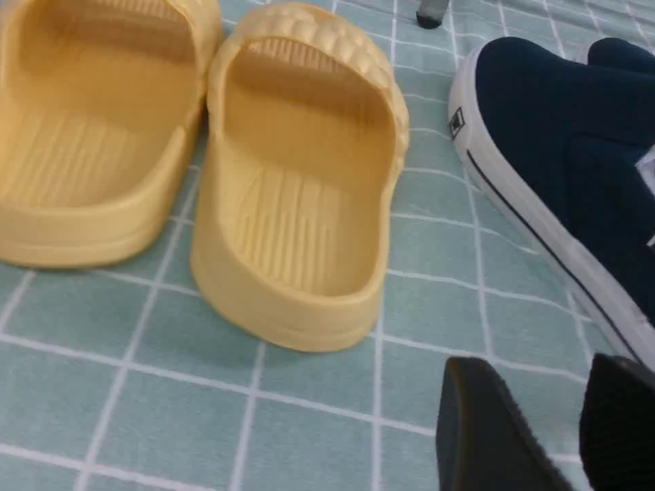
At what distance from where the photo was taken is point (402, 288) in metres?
0.33

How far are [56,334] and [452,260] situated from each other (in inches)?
8.32

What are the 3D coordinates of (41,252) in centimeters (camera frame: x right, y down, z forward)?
(-12.8, 0.3, 27.2)

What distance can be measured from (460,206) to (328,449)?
0.640ft

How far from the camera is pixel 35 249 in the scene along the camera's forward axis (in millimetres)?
270

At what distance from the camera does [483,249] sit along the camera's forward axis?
36.9cm

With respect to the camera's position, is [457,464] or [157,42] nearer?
[457,464]

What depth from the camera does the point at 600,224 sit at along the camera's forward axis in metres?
0.34

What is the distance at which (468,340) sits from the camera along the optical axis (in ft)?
1.03

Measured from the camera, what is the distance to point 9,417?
0.23 m

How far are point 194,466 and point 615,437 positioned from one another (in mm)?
172

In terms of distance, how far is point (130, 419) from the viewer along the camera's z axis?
245mm

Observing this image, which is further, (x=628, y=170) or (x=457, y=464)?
(x=628, y=170)

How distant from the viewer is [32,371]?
0.25 meters

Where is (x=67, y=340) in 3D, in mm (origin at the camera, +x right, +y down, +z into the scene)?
(-113, 41, 263)

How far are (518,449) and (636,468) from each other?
2.7cm

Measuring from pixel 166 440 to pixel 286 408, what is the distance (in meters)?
0.05

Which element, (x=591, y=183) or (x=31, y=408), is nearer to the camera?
(x=31, y=408)

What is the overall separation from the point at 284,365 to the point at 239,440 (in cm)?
4.1

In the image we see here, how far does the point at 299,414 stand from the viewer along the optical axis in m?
0.26

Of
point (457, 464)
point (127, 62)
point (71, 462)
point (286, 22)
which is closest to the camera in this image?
point (457, 464)

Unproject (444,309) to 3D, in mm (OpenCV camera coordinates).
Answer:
(61, 34, 324)

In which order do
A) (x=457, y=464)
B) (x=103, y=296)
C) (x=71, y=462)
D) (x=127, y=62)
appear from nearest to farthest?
1. (x=457, y=464)
2. (x=71, y=462)
3. (x=103, y=296)
4. (x=127, y=62)
